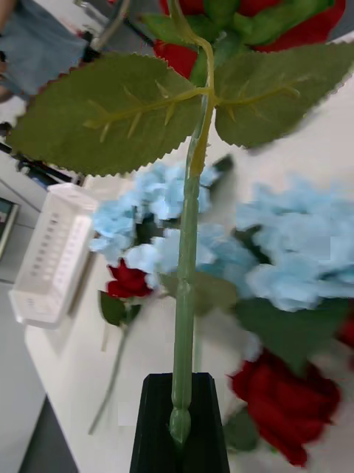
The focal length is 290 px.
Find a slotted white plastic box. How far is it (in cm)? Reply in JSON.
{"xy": [51, 271], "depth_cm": 94.5}
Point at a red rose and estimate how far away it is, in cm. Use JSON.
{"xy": [287, 412], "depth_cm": 21.7}
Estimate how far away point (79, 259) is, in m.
0.737
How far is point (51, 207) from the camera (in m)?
0.928
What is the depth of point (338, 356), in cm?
25.5
